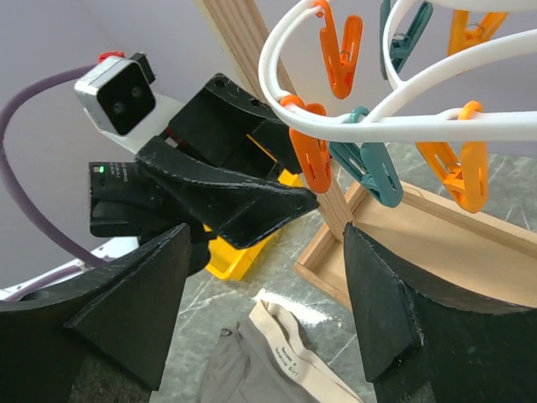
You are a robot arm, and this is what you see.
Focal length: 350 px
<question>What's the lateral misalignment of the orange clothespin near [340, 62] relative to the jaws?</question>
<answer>47 millimeters to the right</answer>
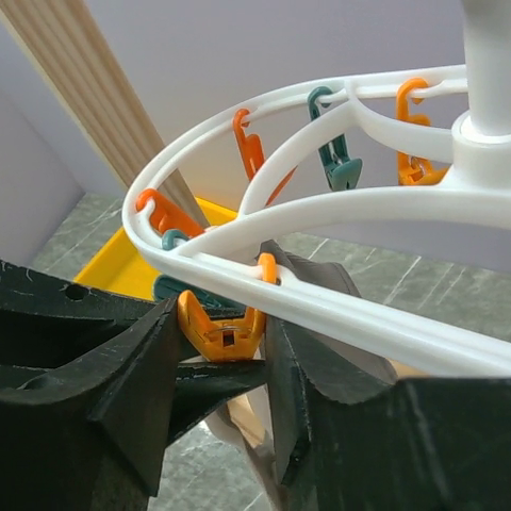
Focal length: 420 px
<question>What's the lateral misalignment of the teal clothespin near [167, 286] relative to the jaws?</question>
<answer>22 millimeters to the left</answer>
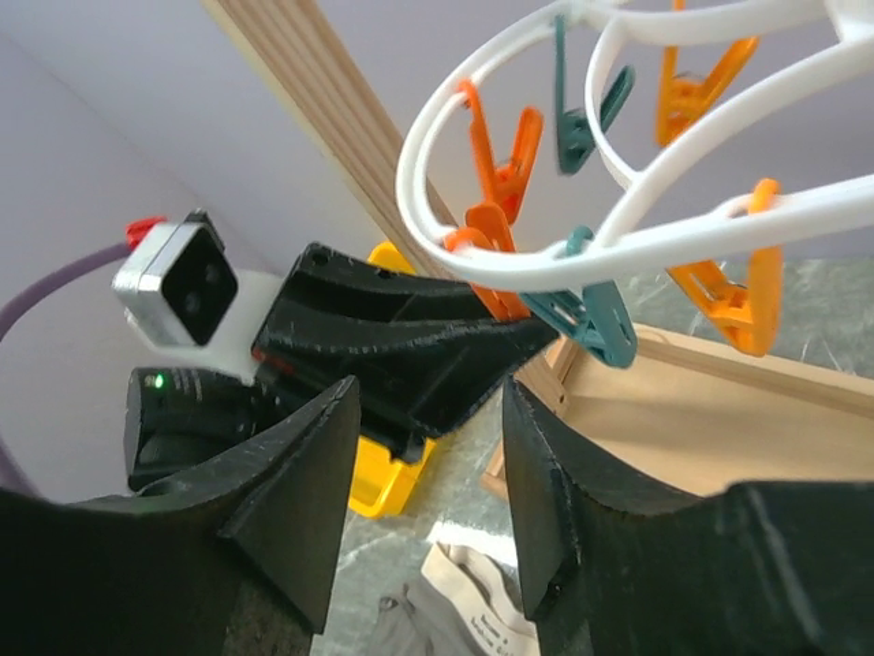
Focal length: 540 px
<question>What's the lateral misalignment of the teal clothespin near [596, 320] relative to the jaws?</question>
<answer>54 millimeters to the right</answer>
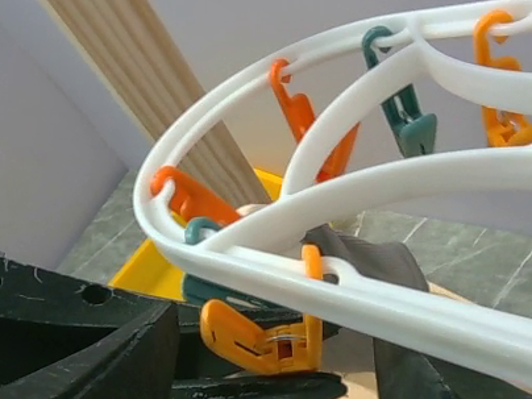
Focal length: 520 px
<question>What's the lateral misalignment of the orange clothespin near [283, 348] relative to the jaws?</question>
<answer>3 millimeters to the right</answer>
